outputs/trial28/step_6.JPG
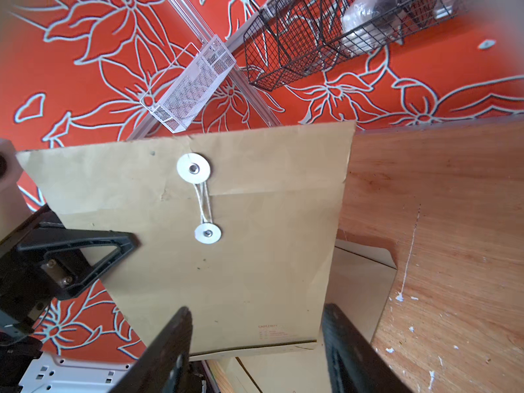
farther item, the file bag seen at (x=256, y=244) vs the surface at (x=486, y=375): surface at (x=486, y=375)
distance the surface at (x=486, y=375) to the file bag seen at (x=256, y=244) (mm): 325
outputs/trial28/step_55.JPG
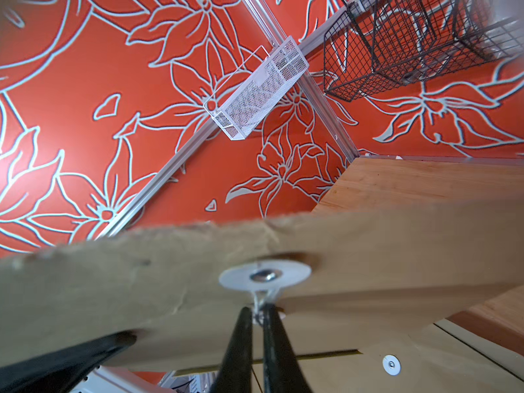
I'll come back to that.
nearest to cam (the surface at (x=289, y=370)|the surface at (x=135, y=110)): surface at (x=289, y=370)
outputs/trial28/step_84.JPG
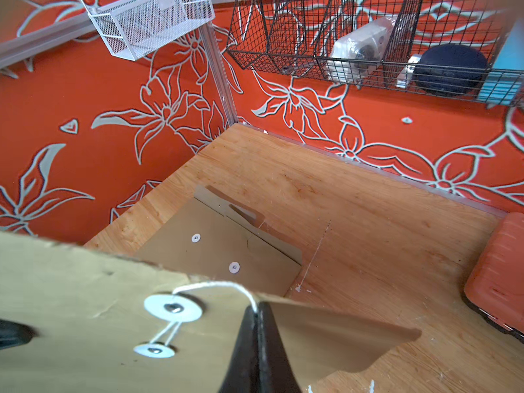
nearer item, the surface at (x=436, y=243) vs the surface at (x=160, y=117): surface at (x=436, y=243)
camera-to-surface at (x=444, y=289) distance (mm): 404
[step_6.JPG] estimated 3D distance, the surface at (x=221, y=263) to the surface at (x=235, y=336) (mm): 144
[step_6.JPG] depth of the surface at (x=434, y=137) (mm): 499
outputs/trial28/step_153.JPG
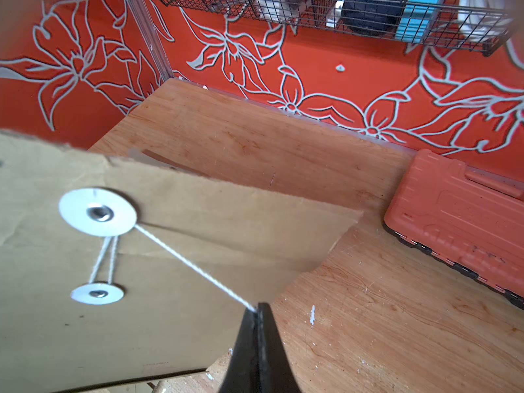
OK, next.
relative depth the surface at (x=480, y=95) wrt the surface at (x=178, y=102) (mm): -291
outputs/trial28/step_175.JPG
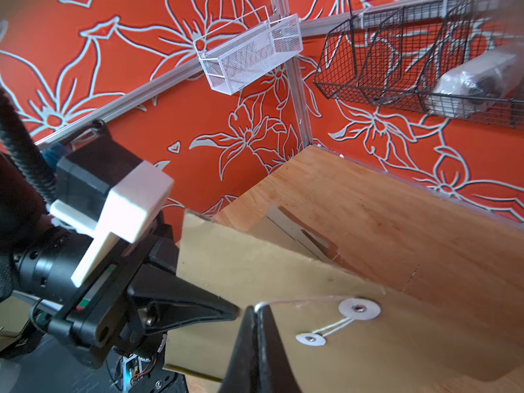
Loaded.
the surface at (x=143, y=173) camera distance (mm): 120
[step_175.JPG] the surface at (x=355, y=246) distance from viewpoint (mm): 550
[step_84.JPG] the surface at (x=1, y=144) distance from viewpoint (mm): 477
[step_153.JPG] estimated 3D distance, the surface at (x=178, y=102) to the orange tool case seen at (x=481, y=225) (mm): 807
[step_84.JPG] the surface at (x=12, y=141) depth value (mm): 488
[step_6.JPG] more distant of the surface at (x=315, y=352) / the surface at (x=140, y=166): surface at (x=315, y=352)
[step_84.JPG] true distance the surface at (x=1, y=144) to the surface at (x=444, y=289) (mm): 951
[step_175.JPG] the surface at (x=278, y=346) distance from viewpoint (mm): 71
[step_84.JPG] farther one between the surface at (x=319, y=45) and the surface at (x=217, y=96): surface at (x=217, y=96)
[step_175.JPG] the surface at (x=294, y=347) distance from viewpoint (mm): 191
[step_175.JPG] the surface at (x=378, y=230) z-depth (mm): 561
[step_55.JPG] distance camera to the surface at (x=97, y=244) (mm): 60
